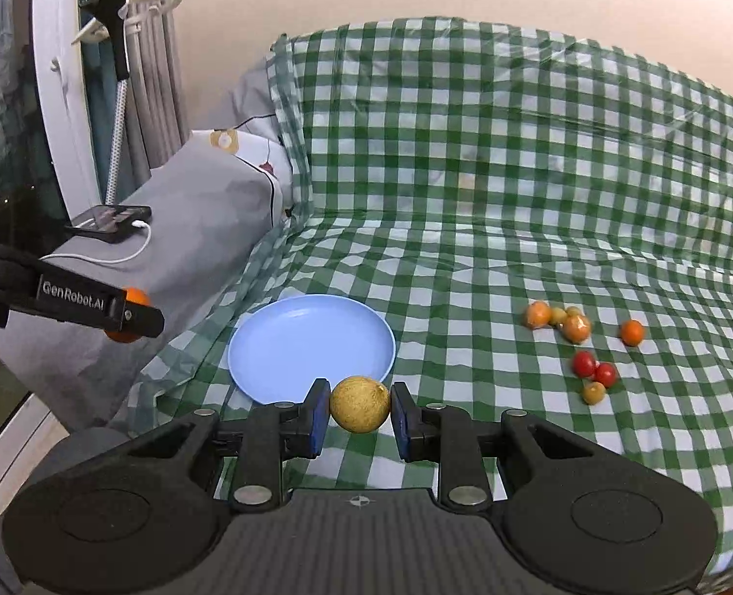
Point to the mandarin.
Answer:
[138, 296]

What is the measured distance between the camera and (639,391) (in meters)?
0.352

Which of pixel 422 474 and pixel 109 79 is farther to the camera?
pixel 109 79

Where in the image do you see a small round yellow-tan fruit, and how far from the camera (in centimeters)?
[359, 403], 12.3 centimeters

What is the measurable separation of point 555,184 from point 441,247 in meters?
0.275

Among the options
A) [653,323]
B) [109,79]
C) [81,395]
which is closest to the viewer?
[81,395]

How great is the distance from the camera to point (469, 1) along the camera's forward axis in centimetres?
59.2

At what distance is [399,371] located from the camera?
0.409 meters

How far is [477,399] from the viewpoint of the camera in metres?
0.370

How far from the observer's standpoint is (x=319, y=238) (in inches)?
25.99

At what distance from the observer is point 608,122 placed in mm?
540

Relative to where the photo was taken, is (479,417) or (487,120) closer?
(479,417)

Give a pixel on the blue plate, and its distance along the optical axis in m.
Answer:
(311, 342), 0.443 m

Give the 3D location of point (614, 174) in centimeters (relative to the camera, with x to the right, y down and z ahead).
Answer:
(49.4, -24.8, 57.5)

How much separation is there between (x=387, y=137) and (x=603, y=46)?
0.514 metres

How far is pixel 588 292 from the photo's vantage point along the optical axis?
1.677 feet

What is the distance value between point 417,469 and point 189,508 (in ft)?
0.978

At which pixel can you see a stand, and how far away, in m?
[119,123], 0.614 m

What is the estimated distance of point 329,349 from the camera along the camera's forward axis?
43.5 cm

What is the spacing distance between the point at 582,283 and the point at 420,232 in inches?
12.09

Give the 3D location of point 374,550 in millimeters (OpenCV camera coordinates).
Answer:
(1, 37, 44)
